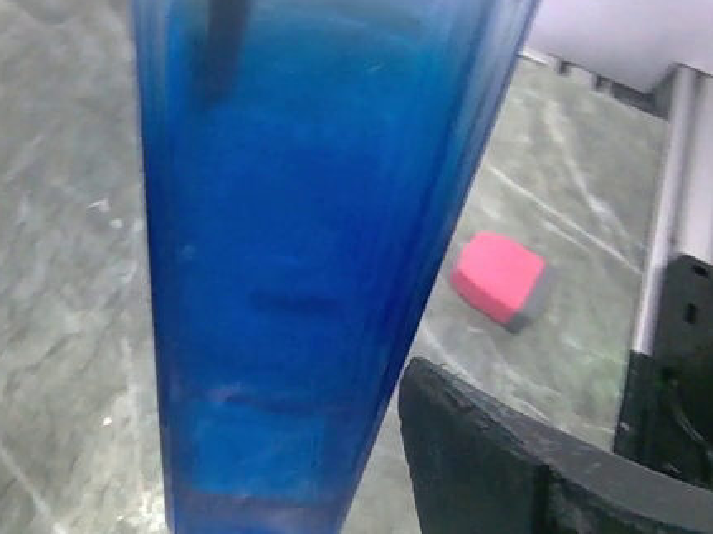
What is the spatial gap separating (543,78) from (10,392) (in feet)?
1.432

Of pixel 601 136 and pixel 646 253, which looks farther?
pixel 601 136

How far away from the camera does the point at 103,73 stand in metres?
0.450

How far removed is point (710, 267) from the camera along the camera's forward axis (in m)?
0.504

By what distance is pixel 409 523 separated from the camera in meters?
0.364

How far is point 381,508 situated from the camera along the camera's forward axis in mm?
363

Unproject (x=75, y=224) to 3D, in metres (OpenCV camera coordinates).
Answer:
(-0.161, -0.025, 0.389)

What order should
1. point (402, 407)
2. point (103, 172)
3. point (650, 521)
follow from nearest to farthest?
point (650, 521) → point (402, 407) → point (103, 172)

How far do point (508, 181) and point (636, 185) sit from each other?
0.095m

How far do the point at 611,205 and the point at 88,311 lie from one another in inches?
13.81

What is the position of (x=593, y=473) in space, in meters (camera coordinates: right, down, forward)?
(0.029, 0.026, 0.096)

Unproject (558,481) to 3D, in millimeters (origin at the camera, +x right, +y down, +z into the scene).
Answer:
(24, 26, 91)

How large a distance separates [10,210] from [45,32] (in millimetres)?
146

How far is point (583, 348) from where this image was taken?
1.477 feet

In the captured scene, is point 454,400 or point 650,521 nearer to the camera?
point 650,521

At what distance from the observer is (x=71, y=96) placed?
43.4cm

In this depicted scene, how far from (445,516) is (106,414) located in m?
0.260

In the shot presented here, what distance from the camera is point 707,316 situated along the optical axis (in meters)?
0.477

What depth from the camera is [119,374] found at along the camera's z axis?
35.4cm

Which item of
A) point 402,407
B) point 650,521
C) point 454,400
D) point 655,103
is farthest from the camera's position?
point 655,103

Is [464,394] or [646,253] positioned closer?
[464,394]

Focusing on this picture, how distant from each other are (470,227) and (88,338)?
247 mm

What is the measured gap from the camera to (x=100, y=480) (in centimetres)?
32.5
